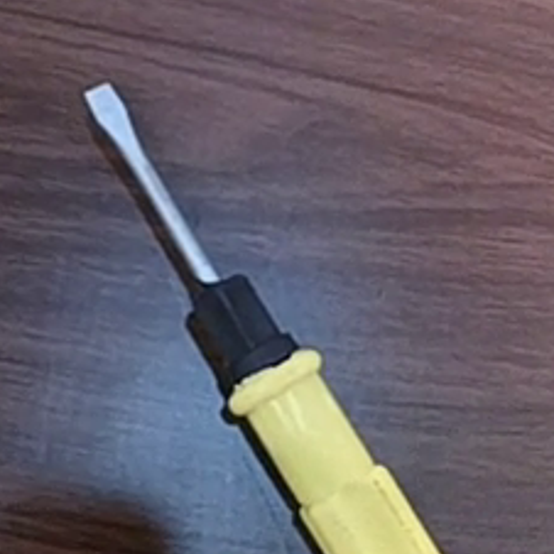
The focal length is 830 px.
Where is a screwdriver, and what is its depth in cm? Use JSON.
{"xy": [378, 550], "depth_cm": 13.6}
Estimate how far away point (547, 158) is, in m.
0.18
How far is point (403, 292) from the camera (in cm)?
17.0
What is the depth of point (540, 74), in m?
0.19
